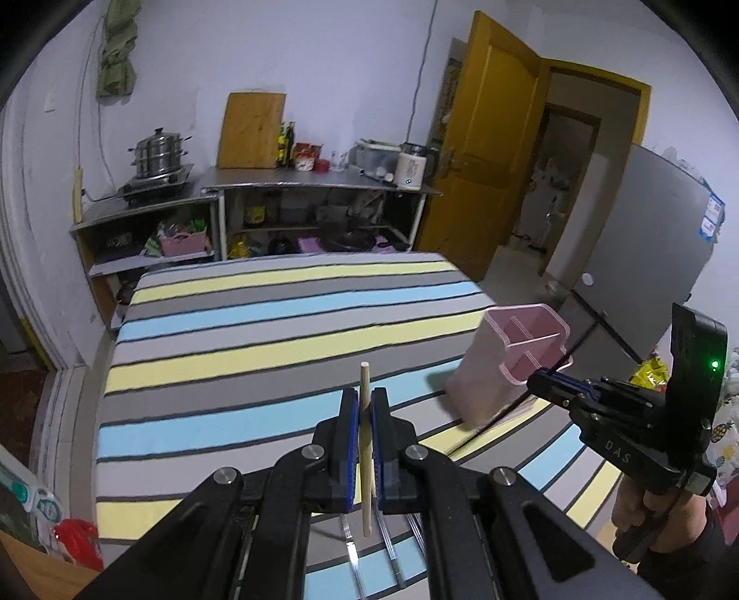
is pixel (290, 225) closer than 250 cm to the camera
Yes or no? yes
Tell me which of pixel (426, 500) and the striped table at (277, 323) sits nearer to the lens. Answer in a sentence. The closer one is pixel (426, 500).
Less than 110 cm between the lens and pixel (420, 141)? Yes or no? no
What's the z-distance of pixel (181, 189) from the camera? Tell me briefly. About 95.8 cm.
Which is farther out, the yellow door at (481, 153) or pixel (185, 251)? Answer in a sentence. I'd go with the yellow door at (481, 153).
